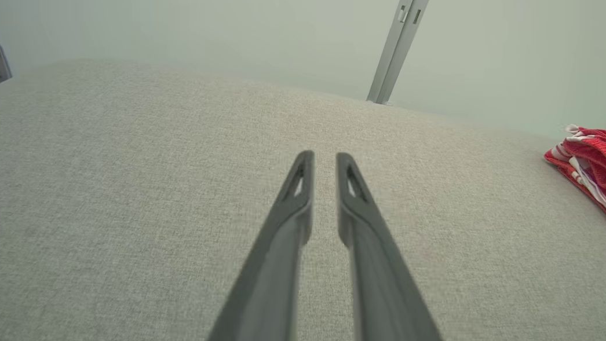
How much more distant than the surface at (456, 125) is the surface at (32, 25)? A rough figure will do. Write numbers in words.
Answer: six inches
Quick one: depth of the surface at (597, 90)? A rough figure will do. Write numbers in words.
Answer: twenty-nine inches
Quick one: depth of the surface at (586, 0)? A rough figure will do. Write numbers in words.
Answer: twenty-three inches
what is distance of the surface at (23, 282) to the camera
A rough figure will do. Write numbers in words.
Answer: seven inches
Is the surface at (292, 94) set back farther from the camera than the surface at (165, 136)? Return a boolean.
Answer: true
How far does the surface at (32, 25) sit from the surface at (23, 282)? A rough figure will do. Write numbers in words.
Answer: twenty-eight inches
